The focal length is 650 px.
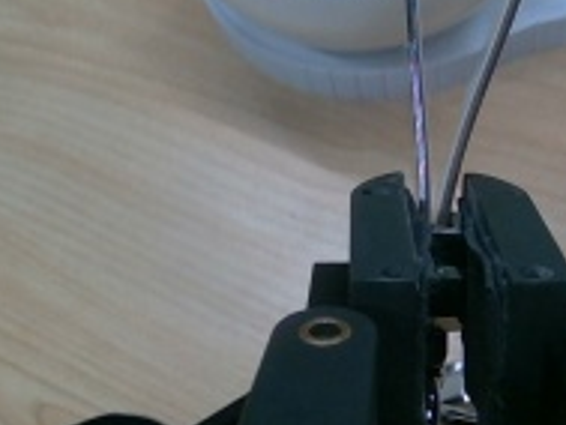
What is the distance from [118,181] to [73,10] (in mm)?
103

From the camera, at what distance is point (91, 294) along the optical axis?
0.780 ft

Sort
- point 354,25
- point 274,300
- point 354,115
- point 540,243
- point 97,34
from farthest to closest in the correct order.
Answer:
point 97,34
point 354,115
point 274,300
point 354,25
point 540,243

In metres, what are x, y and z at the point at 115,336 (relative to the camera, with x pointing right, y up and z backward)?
(-0.054, -0.041, -0.228)

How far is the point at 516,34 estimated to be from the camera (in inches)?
9.07

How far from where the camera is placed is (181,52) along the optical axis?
0.931ft

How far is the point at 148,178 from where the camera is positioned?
25.5 centimetres

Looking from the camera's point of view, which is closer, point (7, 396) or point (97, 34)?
point (7, 396)

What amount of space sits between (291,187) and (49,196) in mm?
95

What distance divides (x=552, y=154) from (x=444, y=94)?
4.7cm

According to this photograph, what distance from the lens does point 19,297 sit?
245mm

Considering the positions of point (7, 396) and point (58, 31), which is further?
point (58, 31)

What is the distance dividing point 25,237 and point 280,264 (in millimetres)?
99

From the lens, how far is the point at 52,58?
30.0 cm

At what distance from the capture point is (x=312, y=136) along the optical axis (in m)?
0.246

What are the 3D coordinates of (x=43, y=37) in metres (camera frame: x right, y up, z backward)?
(-0.106, 0.079, -0.309)

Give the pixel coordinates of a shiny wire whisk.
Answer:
(489, 73)

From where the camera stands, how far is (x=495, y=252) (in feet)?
0.274
